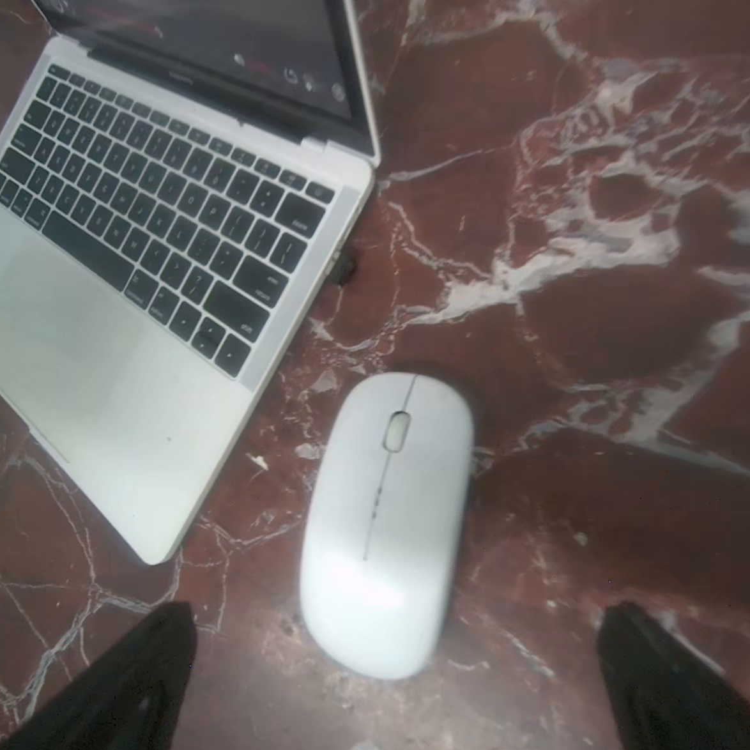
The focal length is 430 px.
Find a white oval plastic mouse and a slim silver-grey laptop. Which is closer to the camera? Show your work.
White oval plastic mouse: at (389, 525), depth ≈ 16.0 cm
Slim silver-grey laptop: at (75, 346), depth ≈ 25.6 cm
Comparison: 16.0 < 25.6
Closer to the camera: white oval plastic mouse
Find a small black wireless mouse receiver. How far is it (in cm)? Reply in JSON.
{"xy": [345, 265], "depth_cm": 20.4}
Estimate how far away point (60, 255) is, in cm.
27.5
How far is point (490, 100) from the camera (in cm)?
20.5
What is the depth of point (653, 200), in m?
0.175
